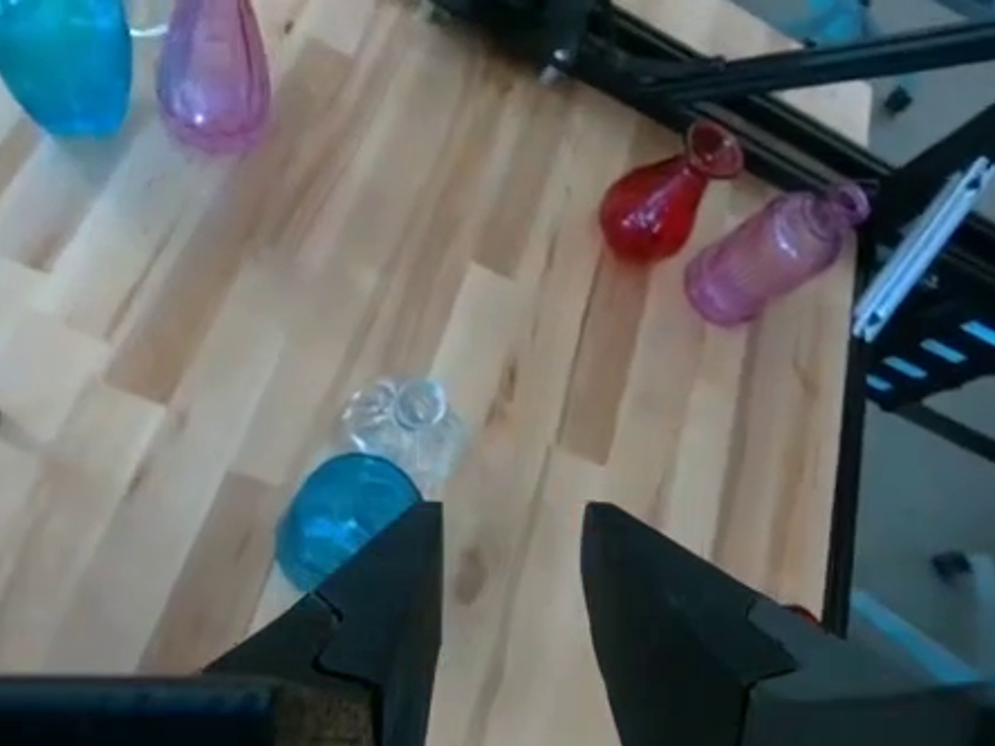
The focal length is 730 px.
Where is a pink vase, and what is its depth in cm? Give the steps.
Location: (211, 63)
Endpoints: (157, 76), (267, 76)
Size in the image = 267 − 157 = 110 px
True size ≈ 6.3 cm
Distance from the camera = focal length × true size ÷ size in the image = 730 × 6.3 ÷ 110 = 41.8 cm
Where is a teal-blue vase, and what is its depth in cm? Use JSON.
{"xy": [57, 41], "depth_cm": 35.9}
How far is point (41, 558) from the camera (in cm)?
36.3
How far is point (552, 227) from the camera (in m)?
0.53
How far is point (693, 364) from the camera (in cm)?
53.4
